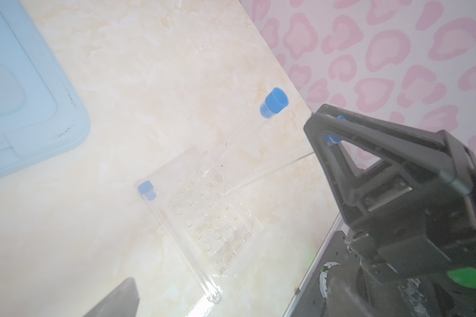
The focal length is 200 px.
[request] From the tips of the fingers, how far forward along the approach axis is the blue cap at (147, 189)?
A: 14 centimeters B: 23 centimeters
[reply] A: 14 centimeters
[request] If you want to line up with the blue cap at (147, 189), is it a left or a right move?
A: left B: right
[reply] A: left
